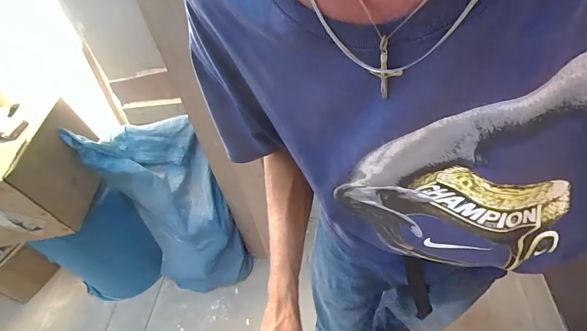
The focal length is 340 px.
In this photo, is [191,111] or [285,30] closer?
[285,30]

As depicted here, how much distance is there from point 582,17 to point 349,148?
15.1 cm

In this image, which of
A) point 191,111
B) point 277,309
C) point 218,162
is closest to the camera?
point 277,309

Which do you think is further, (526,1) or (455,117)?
(455,117)

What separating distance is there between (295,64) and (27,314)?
146.6 centimetres

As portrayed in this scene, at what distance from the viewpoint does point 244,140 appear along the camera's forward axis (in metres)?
0.40

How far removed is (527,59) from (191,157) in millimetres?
1051

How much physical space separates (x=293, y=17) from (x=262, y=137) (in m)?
0.19

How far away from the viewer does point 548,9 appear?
0.14 metres

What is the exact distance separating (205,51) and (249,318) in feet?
4.18

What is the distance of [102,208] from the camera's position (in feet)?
3.63

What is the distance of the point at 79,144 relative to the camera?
956 mm

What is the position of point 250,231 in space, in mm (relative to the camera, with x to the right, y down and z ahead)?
(-164, 251, 1293)

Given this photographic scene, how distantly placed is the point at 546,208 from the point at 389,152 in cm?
12.9

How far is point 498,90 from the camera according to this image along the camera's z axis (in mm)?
182

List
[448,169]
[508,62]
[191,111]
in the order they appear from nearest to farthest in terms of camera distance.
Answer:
[508,62], [448,169], [191,111]

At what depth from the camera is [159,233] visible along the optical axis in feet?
3.99

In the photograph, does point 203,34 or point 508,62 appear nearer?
point 508,62

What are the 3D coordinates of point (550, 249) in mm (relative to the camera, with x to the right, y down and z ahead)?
(222, 72, 291)

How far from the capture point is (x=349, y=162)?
276 mm

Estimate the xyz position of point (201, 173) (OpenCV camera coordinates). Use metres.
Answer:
(-0.310, 0.026, 1.134)

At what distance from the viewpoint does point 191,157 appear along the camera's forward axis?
111.4cm

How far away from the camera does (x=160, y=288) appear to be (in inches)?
53.85
